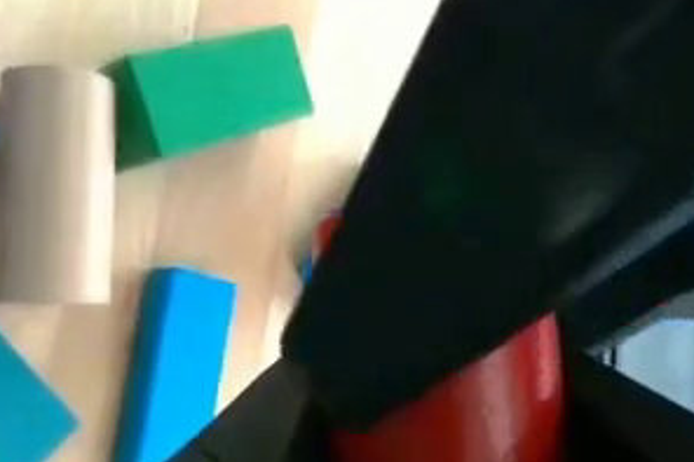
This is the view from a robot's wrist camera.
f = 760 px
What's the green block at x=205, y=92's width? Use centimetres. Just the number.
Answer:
2.9
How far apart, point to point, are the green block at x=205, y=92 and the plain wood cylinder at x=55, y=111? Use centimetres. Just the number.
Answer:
4.5
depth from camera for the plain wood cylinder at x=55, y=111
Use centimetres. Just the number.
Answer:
19.5
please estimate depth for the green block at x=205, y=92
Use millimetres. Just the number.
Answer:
224
